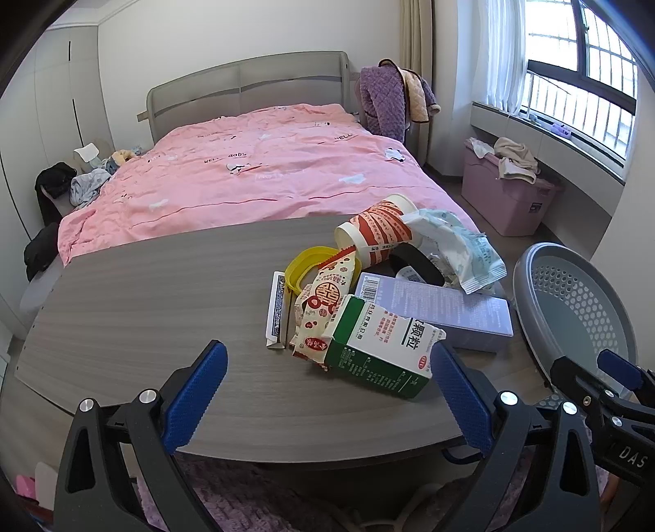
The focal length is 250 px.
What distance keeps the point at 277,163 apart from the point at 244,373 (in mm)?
739

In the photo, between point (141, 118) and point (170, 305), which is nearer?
point (170, 305)

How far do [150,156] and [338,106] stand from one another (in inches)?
57.26

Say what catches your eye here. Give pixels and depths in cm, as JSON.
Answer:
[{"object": "long lilac carton", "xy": [446, 311], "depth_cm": 19.8}, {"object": "red-patterned snack wrapper", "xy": [324, 311], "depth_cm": 20.8}, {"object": "tipped red-striped paper cup", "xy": [377, 233], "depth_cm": 24.8}, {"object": "grey wood-grain table", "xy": [143, 311], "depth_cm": 24.5}, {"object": "torn green-and-white cardboard medicine box", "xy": [381, 352], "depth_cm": 16.8}, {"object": "crumpled pale-blue wipes packet", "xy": [455, 250], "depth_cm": 21.1}]

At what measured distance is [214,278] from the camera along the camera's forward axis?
282mm

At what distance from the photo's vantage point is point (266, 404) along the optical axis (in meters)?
0.18

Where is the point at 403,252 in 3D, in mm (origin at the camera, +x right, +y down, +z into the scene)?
(74, -27, 240)

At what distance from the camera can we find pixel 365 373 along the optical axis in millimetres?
176

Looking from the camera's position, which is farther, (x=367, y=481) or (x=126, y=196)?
(x=126, y=196)

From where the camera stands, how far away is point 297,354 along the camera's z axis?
0.616 ft

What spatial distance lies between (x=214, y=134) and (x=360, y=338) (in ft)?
6.05

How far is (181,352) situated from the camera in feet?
0.69

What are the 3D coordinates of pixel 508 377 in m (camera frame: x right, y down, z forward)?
(0.167, 0.091, 0.177)

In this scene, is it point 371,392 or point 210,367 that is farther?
point 371,392

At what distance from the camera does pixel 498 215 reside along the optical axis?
52.89 inches

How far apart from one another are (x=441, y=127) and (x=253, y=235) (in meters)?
2.10

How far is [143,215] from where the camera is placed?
595mm

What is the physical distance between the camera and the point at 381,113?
1.23 metres
